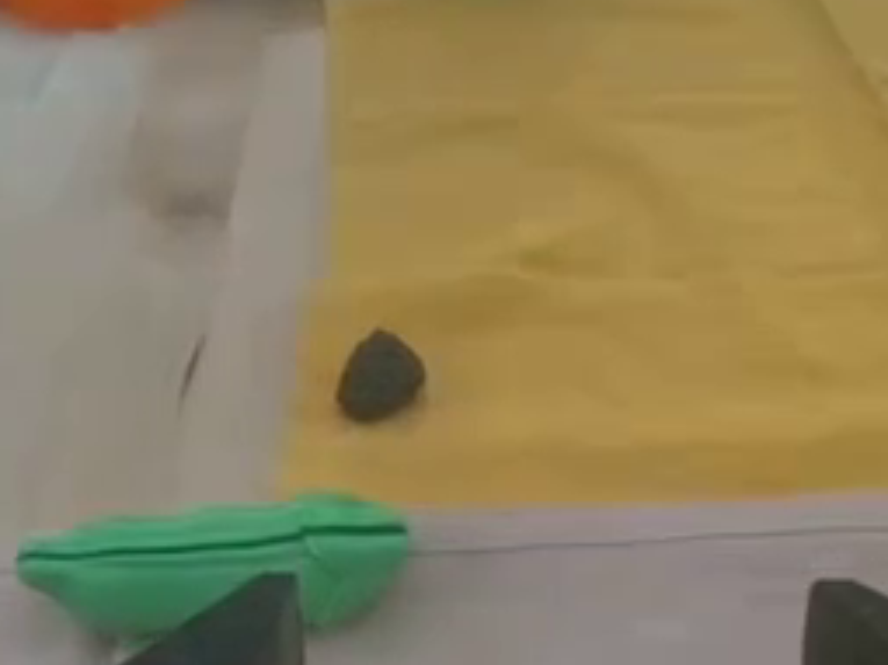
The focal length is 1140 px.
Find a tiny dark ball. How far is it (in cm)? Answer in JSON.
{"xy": [384, 374], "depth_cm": 33.7}
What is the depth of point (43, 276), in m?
0.401
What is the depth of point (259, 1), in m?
0.546
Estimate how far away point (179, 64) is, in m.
0.505
